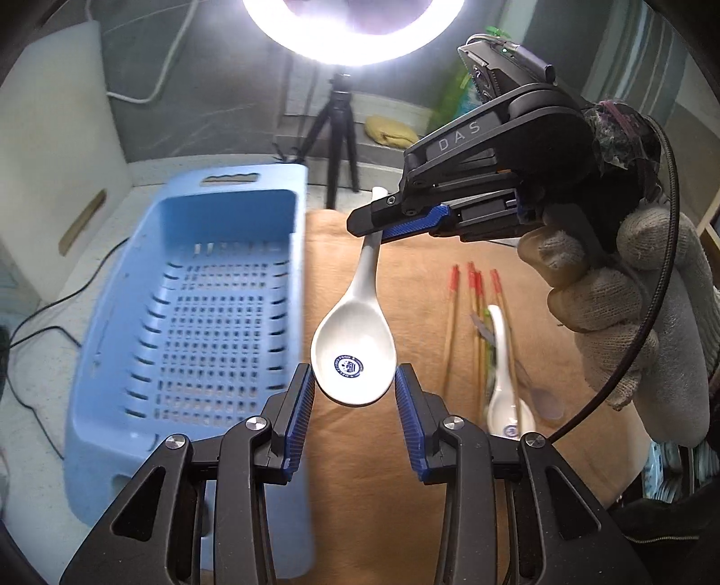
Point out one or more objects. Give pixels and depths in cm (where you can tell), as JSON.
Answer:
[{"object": "brown cloth", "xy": [405, 279], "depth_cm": 27.7}, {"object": "blue slotted basket", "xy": [198, 315], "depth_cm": 23.7}, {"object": "black tripod", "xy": [338, 135], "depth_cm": 31.0}, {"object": "white ceramic spoon", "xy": [356, 356], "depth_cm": 12.6}, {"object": "white cutting board", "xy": [54, 180]}]

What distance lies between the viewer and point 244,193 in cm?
25.2

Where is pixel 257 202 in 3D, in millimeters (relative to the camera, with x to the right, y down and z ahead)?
(-102, -100, 262)

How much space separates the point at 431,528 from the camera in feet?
0.466

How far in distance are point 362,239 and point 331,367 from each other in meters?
0.203

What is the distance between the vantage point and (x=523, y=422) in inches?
7.10

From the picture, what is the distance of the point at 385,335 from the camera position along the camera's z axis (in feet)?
0.440

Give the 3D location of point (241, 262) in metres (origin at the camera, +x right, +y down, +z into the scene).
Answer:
(-0.124, -0.041, 0.283)

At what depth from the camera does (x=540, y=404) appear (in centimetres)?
21.8

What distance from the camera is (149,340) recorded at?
0.678 ft

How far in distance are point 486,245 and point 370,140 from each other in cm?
24.5

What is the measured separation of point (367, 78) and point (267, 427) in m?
0.540

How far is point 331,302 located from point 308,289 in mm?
25

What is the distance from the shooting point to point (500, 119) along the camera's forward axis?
0.083 meters

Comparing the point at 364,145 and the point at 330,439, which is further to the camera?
the point at 364,145

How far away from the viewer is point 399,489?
157 millimetres

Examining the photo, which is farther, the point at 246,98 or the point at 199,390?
the point at 246,98

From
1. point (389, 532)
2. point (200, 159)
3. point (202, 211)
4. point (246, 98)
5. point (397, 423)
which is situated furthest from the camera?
point (200, 159)
